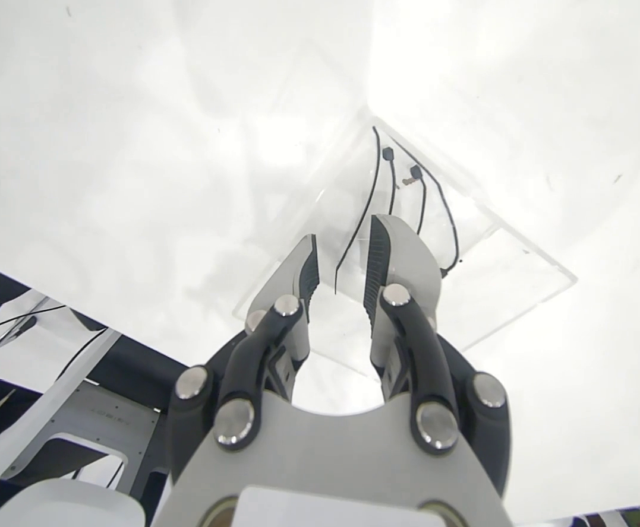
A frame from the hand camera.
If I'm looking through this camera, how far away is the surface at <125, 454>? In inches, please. about 22.6 in
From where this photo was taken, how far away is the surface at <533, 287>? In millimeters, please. about 145 mm
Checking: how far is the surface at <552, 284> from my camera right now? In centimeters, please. about 14.3 cm
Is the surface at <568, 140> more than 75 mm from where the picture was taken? yes
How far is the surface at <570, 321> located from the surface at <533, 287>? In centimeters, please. about 4.2 cm
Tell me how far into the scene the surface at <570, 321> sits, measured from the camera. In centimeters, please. about 15.8 cm
